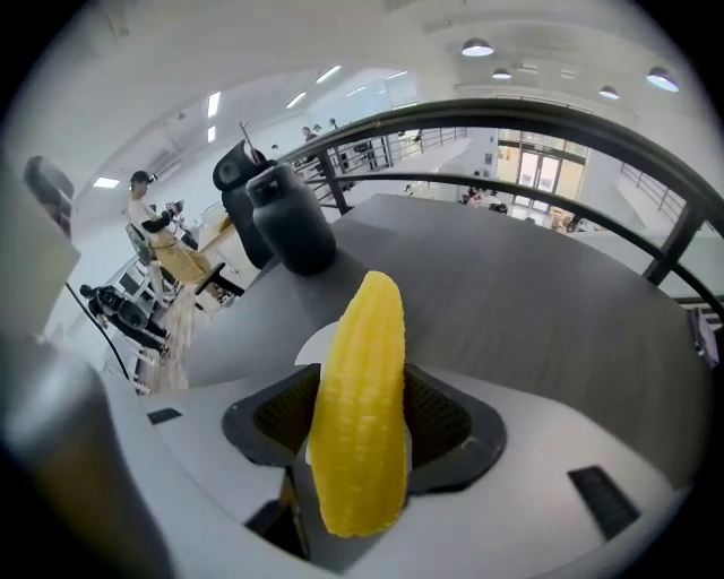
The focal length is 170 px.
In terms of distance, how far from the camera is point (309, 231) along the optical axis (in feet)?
0.97

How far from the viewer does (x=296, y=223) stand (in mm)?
276

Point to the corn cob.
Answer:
(360, 431)

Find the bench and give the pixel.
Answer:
(543,307)

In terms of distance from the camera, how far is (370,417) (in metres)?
0.07

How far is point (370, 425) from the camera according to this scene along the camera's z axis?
2.70 inches

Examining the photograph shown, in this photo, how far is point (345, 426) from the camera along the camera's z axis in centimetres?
6.9

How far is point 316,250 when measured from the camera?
321mm

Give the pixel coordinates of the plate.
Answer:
(308, 347)
